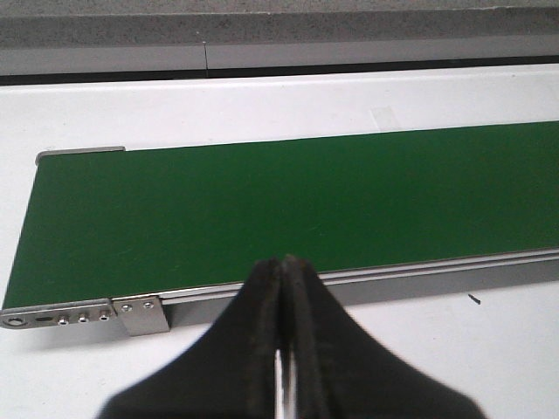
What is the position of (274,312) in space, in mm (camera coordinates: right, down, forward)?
(-1, 26, 92)

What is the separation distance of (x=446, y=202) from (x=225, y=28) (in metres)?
0.331

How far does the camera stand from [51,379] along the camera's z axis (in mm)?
347

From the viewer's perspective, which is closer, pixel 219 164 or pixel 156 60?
pixel 219 164

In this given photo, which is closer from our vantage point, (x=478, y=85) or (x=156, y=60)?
(x=156, y=60)

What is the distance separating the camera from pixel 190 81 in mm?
581

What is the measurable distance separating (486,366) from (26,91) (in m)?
0.593

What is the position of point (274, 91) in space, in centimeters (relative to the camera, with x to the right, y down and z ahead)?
(-0.7, -13.5, 57.9)

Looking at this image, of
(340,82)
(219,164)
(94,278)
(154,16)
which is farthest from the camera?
(340,82)

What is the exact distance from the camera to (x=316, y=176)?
0.402 m

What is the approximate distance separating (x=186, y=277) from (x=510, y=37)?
0.553m

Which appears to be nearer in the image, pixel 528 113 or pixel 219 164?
pixel 219 164

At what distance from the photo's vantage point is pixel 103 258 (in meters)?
0.337

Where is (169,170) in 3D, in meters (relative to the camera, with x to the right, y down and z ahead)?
(-0.102, -0.020, 0.397)

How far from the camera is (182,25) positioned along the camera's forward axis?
1.693ft

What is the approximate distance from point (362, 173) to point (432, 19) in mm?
273

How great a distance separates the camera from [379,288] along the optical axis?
413mm

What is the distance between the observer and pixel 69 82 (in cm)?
56.2

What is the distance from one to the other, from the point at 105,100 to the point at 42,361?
12.54 inches

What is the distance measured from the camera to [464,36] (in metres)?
0.579

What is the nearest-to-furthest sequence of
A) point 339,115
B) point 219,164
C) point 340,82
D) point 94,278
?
point 94,278
point 219,164
point 339,115
point 340,82

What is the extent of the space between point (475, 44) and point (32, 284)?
23.78 inches

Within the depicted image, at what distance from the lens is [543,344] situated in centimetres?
38.8
